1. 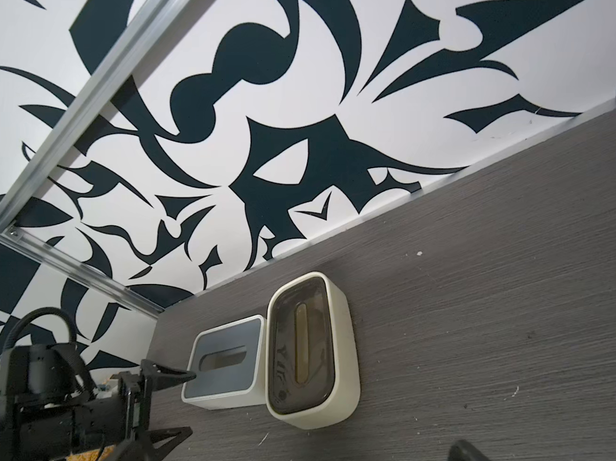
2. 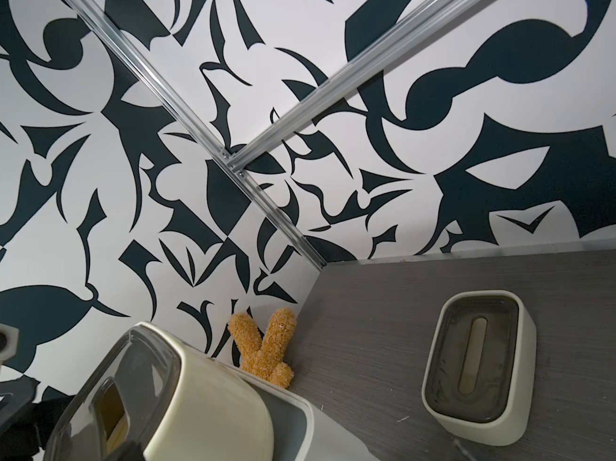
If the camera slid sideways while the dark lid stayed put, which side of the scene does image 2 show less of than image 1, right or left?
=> Right.
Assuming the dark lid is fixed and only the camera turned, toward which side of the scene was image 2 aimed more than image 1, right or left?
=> Left.
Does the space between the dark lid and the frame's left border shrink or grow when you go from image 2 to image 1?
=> Shrink.
